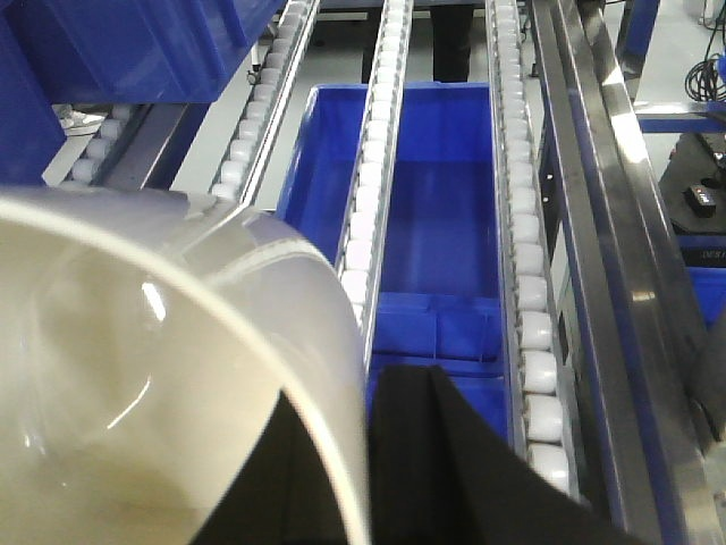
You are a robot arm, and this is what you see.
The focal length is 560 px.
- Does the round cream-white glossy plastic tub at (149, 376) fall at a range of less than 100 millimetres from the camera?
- nope
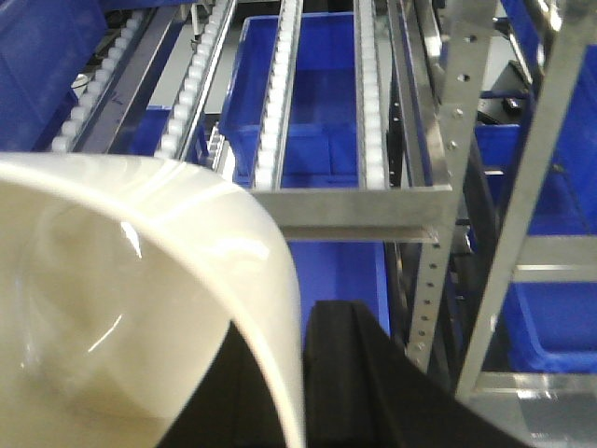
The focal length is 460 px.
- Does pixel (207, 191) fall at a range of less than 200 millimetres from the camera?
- yep
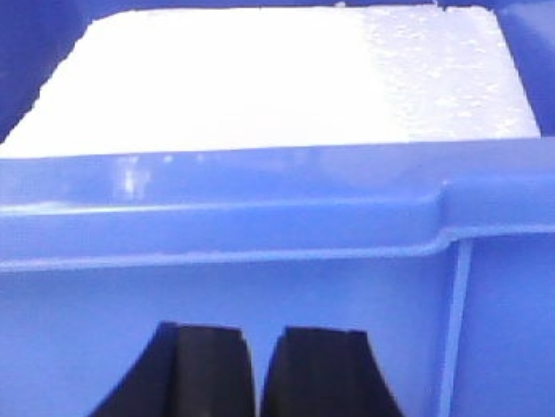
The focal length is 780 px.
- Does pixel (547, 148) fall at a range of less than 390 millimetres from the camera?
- yep
